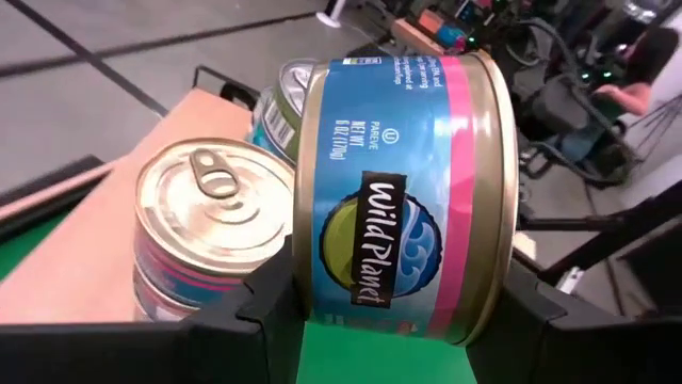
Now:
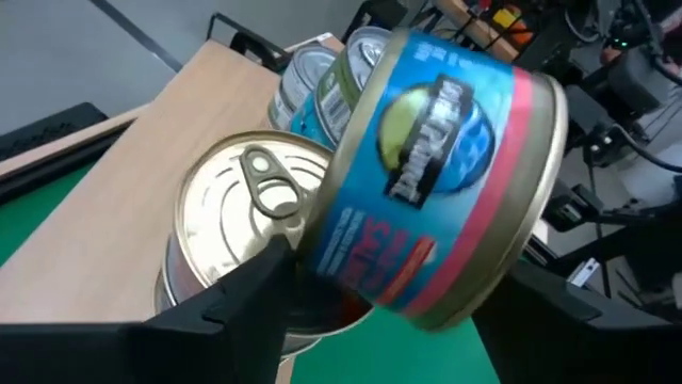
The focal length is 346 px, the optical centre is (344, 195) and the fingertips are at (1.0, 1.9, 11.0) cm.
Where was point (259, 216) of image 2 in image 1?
[202, 196]
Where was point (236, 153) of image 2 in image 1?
[186, 153]
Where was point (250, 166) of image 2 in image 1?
[197, 161]
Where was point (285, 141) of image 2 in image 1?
[228, 145]
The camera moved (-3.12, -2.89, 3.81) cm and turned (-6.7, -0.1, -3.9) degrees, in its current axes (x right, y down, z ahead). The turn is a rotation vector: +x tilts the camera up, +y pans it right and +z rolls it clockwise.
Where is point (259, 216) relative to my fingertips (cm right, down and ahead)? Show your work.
Same point in image 1: (202, 196)
Lens distortion: small
With the camera's turn undone = (202, 196) rotated by (6.7, 0.1, 3.9) degrees = (203, 146)
Parallax in y = 146 - 216 = -70 px
Pixels from centre = 146 - 195 = -49 px
Depth = (focal length × move down - pixels from centre × move ahead) / parallax = (346 × (-2.89) - (-49) × 3.81) / (-70) = (-999.94 - (-186.69)) / (-70) = -813.25 / (-70) = 11.6 cm
Right of the camera = (x - centre x) × depth / focal length = (259 - 344) × 11.6 / 346 = -2.8 cm
Down from the camera = (y - centre y) × depth / focal length = (216 - 195) × 11.6 / 346 = 0.7 cm
From the fingertips = (right, down, depth) - fingertips = (-2.8, 0.7, 11.6) - (1.0, 1.9, 11.0) = (-3.8, -1.2, 0.6) cm
If I closed now, would that point be between the fingertips? maybe
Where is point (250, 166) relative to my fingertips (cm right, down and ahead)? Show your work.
Same point in image 1: (197, 161)
Lens distortion: small
With the camera's turn undone = (197, 161) rotated by (6.7, 0.1, 3.9) degrees = (199, 109)
Parallax in y = 109 - 166 = -57 px
Pixels from centre = 109 - 195 = -86 px
Depth = (focal length × move down - pixels from centre × move ahead) / parallax = (346 × (-2.89) - (-86) × 3.81) / (-57) = (-999.94 - (-327.66)) / (-57) = -672.28 / (-57) = 11.8 cm
Right of the camera = (x - centre x) × depth / focal length = (250 - 344) × 11.8 / 346 = -3.2 cm
Down from the camera = (y - centre y) × depth / focal length = (166 - 195) × 11.8 / 346 = -1.0 cm
From the fingertips = (right, down, depth) - fingertips = (-3.2, -1.0, 11.8) - (1.0, 1.9, 11.0) = (-4.2, -2.9, 0.8) cm
If I closed now, would that point be between the fingertips? no
